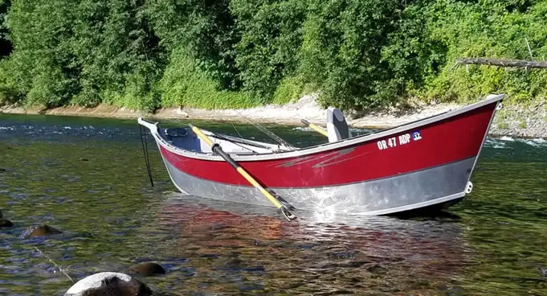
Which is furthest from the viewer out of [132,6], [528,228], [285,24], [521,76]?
[132,6]

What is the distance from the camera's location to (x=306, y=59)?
135 ft

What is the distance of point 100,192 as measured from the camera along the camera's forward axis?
16719 millimetres

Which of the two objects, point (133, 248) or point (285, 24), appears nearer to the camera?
point (133, 248)

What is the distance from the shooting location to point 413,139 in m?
12.2

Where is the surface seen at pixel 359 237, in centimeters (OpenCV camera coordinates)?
(149, 155, 1155)

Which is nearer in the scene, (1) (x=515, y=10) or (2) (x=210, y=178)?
(2) (x=210, y=178)

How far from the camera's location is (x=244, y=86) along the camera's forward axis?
1901 inches

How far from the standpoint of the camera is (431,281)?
9016 millimetres

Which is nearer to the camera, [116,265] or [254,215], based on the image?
[116,265]

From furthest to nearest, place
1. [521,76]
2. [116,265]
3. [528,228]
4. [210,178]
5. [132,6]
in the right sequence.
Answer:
[132,6] → [521,76] → [210,178] → [528,228] → [116,265]

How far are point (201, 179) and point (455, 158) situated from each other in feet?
21.2

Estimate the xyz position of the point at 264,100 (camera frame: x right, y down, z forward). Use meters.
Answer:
(-0.62, -3.32, 47.12)

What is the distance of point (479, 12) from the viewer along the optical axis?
127ft

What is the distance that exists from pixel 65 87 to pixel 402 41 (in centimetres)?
3245

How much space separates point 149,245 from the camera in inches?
434

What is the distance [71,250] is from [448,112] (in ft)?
22.6

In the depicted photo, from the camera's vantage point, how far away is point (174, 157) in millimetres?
17062

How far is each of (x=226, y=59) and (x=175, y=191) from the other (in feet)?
111

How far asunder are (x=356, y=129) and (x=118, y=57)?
29.0 meters

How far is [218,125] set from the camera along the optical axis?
39969 mm

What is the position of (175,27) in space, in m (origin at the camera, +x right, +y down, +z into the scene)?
(-7.59, -9.30, 51.59)

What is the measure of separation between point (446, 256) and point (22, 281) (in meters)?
6.16
